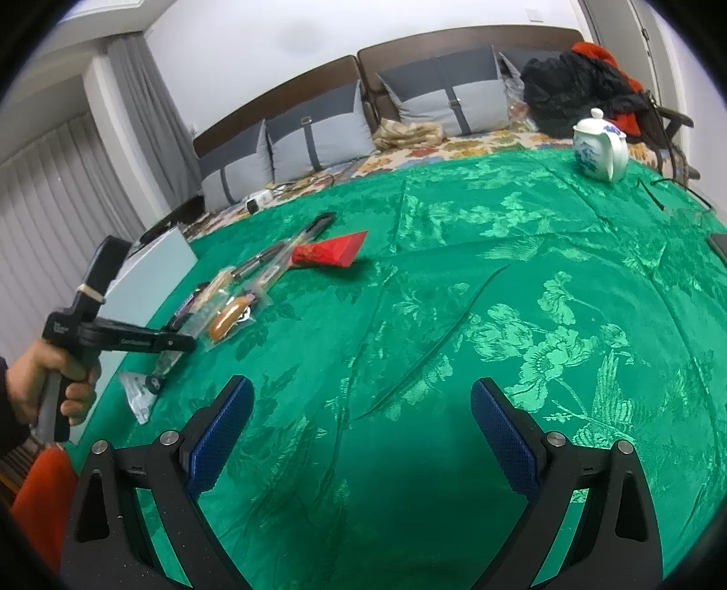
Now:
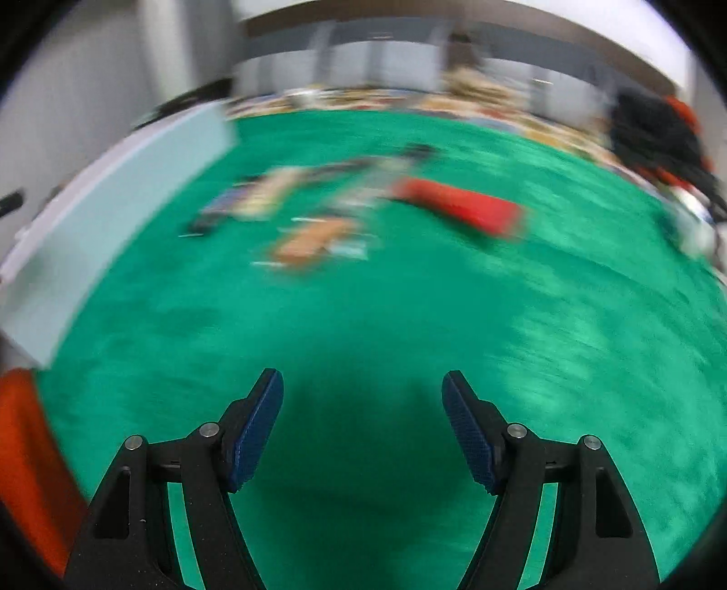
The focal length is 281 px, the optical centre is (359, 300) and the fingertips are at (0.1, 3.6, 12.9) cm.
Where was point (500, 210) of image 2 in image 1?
[351, 243]
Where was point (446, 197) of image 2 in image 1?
[315, 252]
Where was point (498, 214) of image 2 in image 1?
[349, 248]
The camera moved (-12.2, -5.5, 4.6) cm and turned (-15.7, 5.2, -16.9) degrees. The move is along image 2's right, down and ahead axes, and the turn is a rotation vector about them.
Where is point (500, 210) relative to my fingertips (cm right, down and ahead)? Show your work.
Same point in image 1: (351, 243)
Lens distortion: too large to triangulate
Estimated depth: about 19.2 cm
Right of the camera: about 11.1 cm
Down from the camera: about -7.0 cm
From the fingertips = (right, down, depth) - fingertips = (11.1, -7.0, 19.2) - (0.1, 3.6, 12.9) = (11.0, -10.6, 6.3) cm
Between the fingers? no
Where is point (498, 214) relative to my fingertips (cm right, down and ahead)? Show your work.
Same point in image 1: (349, 248)
Lens distortion: too large to triangulate
Estimated depth: about 18.9 cm
Right of the camera: about 10.6 cm
Down from the camera: about -6.6 cm
From the fingertips = (right, down, depth) - fingertips = (10.6, -6.6, 18.9) - (0.1, 3.6, 12.9) = (10.5, -10.2, 6.0) cm
Between the fingers? no
